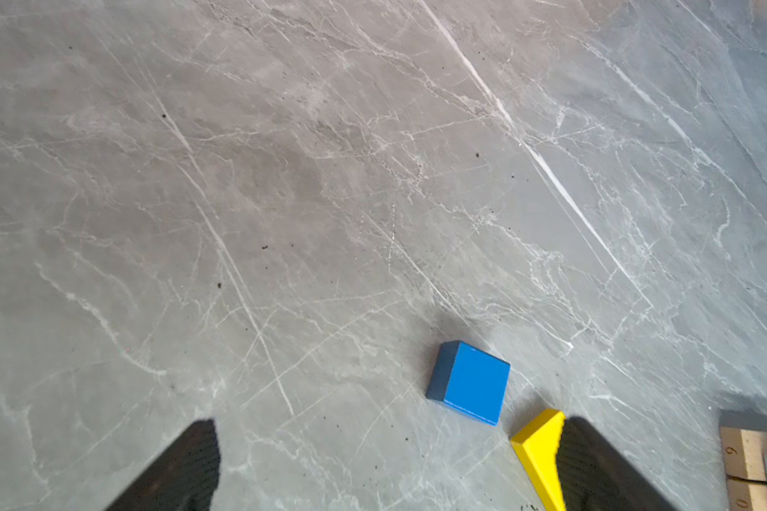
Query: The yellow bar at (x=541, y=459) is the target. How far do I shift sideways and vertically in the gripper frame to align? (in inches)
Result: right by 3.2, then down by 5.0
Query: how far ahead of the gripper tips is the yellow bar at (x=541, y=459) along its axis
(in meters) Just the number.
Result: 0.082
